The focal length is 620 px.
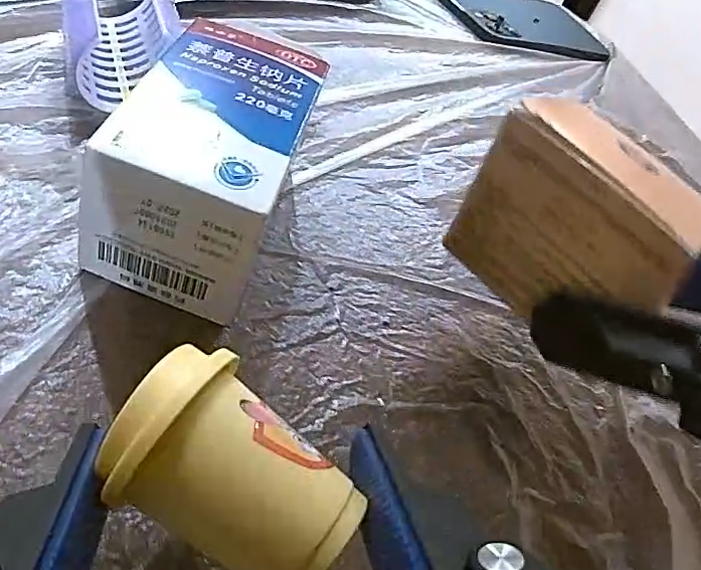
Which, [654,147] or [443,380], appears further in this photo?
[654,147]

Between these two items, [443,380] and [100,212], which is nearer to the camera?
[100,212]

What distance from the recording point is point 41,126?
0.589 ft

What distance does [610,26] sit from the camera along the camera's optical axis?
103.1cm

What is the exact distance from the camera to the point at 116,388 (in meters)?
0.138

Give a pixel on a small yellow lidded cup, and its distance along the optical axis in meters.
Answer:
[227,484], 0.094 meters

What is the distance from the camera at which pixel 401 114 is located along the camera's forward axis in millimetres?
252

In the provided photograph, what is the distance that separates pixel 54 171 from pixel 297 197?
7.7 centimetres

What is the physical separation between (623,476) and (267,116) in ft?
0.496

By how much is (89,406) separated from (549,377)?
13.7 cm

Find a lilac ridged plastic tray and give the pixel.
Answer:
(113, 48)

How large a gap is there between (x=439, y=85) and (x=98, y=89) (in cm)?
15.7

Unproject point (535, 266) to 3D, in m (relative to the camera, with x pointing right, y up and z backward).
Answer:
(0.047, 0.005, -0.152)

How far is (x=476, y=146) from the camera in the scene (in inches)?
10.11

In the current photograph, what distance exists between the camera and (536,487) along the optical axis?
16.4cm

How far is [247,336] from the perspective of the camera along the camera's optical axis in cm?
16.1

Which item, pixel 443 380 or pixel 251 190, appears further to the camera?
pixel 443 380

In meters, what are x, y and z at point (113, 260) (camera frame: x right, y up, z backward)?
(-0.059, 0.006, -0.148)

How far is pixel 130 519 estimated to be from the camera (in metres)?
0.121
